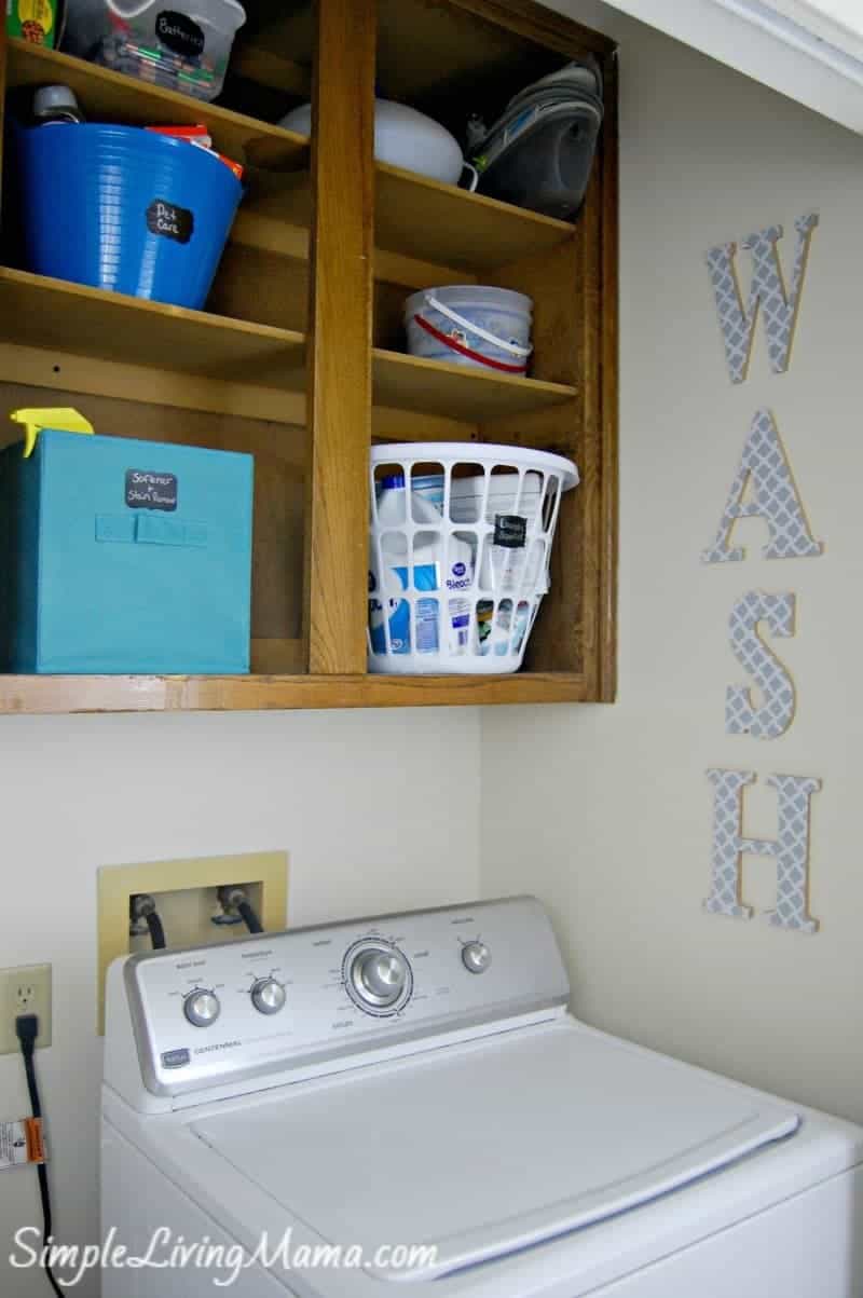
Query: width of the bleach bottle at 422,574? In metres, please.
Result: roughly 0.13 m
Query: Tell me if the white laundry basket at 459,555 is wider than 0.1 m. Yes or no?
Result: yes
Query: Along the viewing direction, how far away is the gray patterned letter at 759,295? In metres, please.
Result: roughly 2.18 m
Query: Distance of the bleach bottle at 422,574 relative to the white laundry basket at 459,555? In metres, please.
Result: roughly 0.05 m
